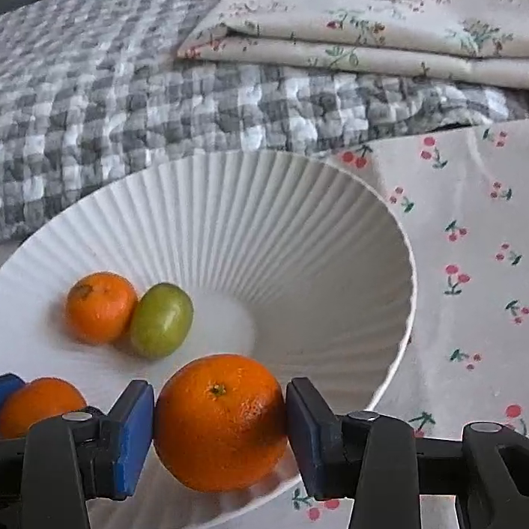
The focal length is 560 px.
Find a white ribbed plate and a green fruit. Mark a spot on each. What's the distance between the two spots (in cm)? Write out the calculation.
White ribbed plate: at (296, 268), depth ≈ 26.0 cm
Green fruit: at (159, 326), depth ≈ 25.1 cm
Difference in the image plane ≈ 6.8 cm
Depth difference = 26.0 − 25.1 = 0.9 cm
Distance = √(difference in the image plane² + depth difference²) = √(6.8² + 0.9²) = 6.9 cm
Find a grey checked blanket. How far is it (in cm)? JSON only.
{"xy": [67, 92], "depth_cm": 40.4}
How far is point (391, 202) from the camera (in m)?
0.282
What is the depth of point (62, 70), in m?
0.438
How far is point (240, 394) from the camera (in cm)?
13.1
